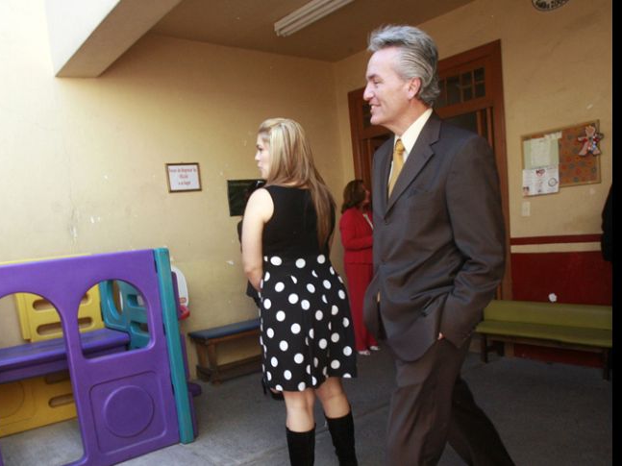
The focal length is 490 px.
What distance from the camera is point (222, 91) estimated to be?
15.6 ft

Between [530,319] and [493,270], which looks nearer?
[493,270]

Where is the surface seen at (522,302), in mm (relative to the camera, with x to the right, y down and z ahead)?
(1819, 596, 4219)

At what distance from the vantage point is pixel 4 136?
11.9 ft

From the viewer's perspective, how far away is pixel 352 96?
5549 mm

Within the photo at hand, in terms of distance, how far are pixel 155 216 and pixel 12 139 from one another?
1.23 meters

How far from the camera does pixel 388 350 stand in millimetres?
1743

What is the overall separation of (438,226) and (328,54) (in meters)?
4.32

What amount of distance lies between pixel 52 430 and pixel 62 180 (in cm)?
190

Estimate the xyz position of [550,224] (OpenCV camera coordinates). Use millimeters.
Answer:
(1991, -72, 4085)

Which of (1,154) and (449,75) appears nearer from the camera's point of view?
(1,154)

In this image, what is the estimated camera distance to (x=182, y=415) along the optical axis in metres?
3.04

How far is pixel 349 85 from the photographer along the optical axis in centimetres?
558

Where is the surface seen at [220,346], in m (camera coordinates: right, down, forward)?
(-0.87, 1.10, 4.68)

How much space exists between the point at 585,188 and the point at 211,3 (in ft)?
10.8

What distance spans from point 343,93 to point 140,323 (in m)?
3.52

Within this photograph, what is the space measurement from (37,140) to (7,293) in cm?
174

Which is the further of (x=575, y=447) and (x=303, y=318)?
(x=575, y=447)

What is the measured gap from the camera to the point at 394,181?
5.73 ft

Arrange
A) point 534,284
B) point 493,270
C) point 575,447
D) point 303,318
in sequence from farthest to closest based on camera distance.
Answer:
point 534,284, point 575,447, point 303,318, point 493,270

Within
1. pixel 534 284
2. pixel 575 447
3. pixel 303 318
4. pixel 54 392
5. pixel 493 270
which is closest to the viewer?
pixel 493 270

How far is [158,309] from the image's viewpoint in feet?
9.82

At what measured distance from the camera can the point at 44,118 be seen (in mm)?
3787
